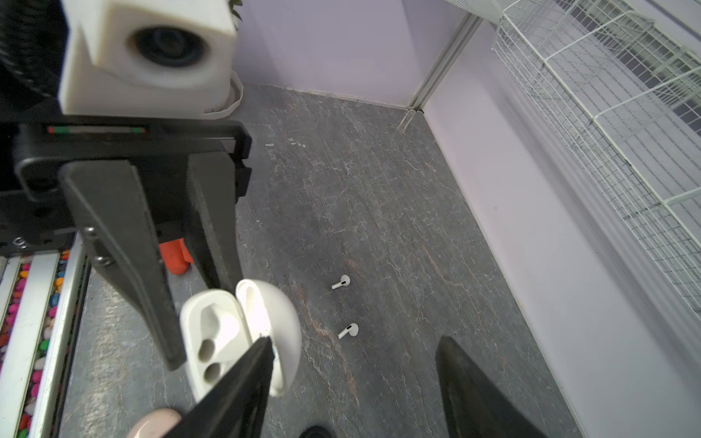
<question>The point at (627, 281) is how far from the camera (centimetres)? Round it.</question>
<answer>Looks like 41 centimetres.</answer>
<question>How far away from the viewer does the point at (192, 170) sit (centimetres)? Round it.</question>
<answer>It's about 12 centimetres away.</answer>
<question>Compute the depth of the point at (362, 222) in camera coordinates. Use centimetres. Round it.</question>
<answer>About 48 centimetres.</answer>
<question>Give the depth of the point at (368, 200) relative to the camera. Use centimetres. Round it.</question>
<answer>Its depth is about 52 centimetres.</answer>
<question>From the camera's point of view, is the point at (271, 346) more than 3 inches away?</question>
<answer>yes</answer>
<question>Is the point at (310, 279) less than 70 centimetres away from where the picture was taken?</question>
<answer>yes</answer>
